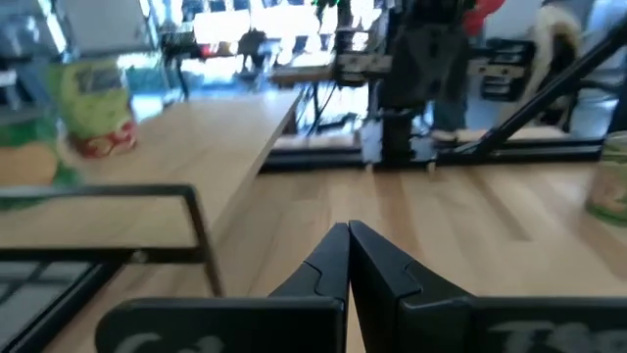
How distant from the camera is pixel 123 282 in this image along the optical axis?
0.35m

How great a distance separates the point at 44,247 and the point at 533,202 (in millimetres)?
524

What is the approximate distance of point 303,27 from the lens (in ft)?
11.26

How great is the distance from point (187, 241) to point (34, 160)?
0.14 m

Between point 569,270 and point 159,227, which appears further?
point 569,270

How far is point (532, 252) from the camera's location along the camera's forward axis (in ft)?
1.15

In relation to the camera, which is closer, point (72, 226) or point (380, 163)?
point (72, 226)

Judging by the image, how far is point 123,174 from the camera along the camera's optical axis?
0.26 metres

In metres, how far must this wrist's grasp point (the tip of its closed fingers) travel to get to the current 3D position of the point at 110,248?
0.14

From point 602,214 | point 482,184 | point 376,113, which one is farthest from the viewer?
point 376,113

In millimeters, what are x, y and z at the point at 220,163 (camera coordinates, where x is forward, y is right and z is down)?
(265, -80, -14)

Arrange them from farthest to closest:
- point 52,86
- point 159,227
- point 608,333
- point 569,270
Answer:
point 569,270 → point 52,86 → point 159,227 → point 608,333

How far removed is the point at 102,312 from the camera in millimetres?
316

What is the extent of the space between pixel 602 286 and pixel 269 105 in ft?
1.37

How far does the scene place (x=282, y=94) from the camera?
49.2cm

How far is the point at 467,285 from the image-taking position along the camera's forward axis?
0.31 m

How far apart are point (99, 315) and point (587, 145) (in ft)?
2.46

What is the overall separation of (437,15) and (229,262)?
351mm

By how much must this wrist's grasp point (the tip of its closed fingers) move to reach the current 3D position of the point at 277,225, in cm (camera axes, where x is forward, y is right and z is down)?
(32.4, -6.3, 4.2)

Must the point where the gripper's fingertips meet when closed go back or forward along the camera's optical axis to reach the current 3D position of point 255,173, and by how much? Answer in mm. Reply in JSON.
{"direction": "forward", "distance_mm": 154}

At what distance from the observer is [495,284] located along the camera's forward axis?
0.31 m

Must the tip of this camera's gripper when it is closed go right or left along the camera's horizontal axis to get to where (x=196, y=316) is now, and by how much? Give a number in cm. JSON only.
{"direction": "left", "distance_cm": 2.4}

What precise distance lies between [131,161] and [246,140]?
0.10 meters

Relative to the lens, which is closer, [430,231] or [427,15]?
[427,15]

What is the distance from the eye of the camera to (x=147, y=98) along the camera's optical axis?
3.69 metres

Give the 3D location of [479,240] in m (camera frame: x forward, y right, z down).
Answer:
(0.375, 0.193, 0.072)

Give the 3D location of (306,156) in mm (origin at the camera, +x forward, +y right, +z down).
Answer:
(599, -19, -44)
